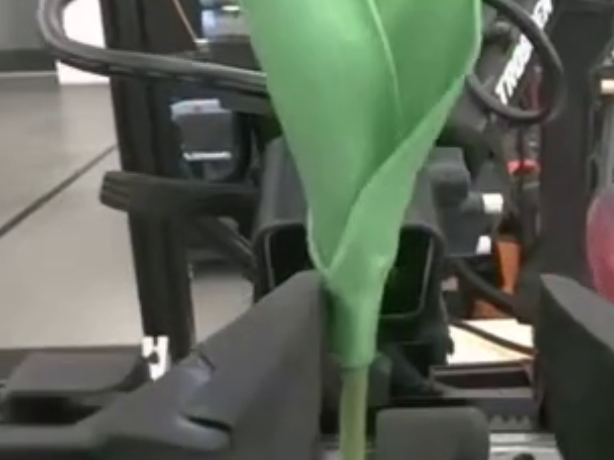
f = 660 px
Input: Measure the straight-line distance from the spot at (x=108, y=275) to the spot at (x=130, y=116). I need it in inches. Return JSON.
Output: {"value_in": 99.9}
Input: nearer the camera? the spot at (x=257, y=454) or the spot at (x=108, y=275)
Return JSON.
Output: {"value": "spot at (x=257, y=454)"}
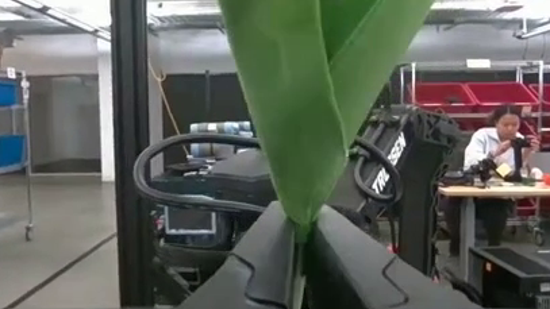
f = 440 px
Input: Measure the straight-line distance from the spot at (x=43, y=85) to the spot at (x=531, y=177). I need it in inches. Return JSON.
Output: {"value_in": 187.1}
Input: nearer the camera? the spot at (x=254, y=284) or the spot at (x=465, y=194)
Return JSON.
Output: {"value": "spot at (x=254, y=284)"}
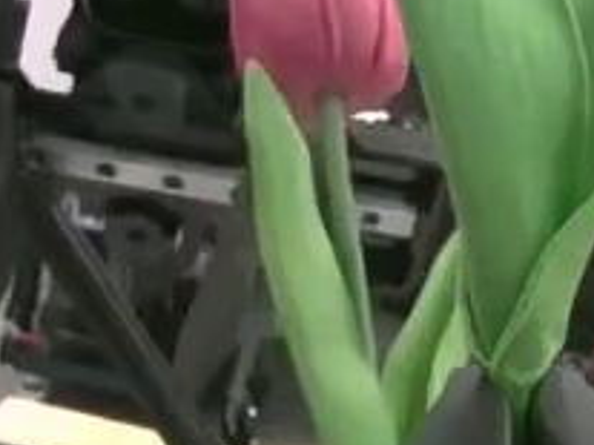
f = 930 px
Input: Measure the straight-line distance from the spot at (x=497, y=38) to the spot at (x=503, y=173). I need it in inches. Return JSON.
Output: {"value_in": 0.5}
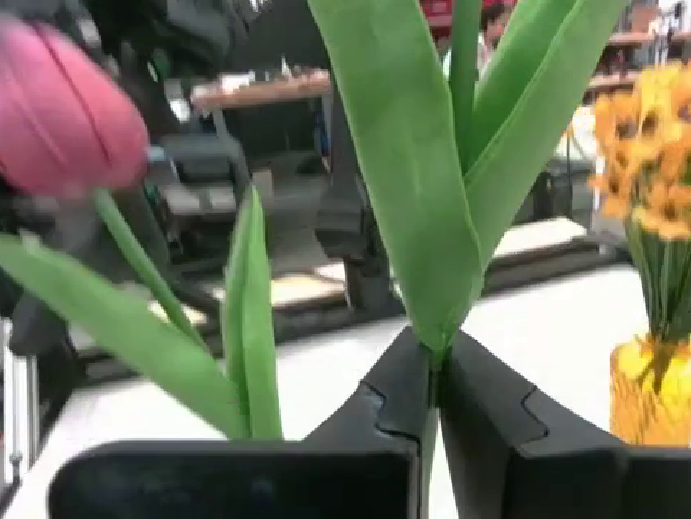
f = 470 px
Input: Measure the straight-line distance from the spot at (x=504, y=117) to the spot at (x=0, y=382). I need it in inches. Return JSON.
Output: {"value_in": 25.8}
